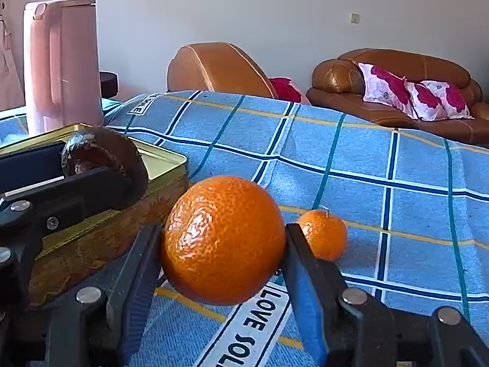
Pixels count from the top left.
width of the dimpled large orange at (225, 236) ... 4.0 cm.
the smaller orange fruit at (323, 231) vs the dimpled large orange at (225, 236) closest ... The dimpled large orange.
